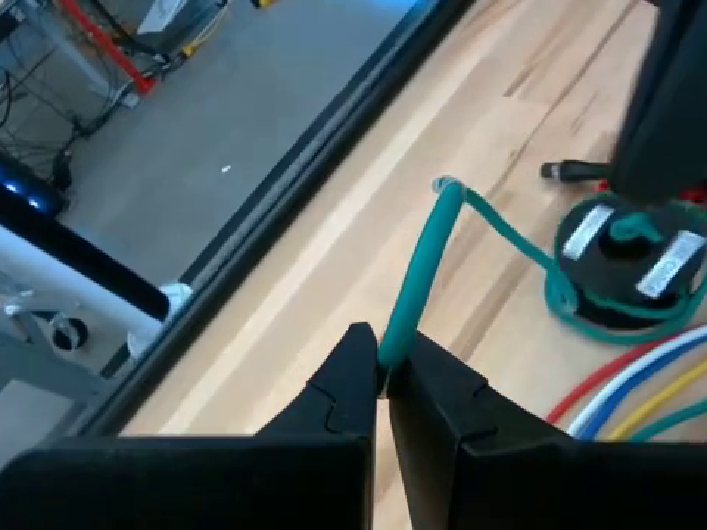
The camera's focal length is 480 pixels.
Question: Give me the depth of the spot at (578, 83).
Answer: About 0.369 m.

Question: Is it the spot at (536, 49) or the spot at (517, 278) that's closer to the camera?
Answer: The spot at (517, 278).

Question: What's the distance to the spot at (473, 174) from the camera position?
Answer: About 0.365 m.

Question: Quick one: depth of the spot at (2, 64)?
Answer: About 2.559 m.

Question: Which is further off, the spot at (192, 410) or the spot at (314, 96)?
Answer: The spot at (314, 96).

